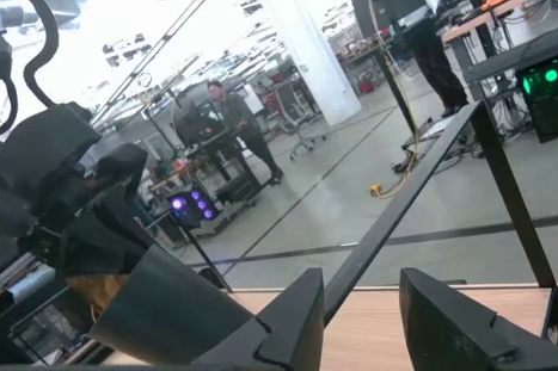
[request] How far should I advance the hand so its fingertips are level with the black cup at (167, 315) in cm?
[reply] It's 15.2 centimetres.
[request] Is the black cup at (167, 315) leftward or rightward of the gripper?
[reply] Left, as far as I can tell.
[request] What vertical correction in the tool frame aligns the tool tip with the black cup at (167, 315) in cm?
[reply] Approximately 11.9 centimetres down.
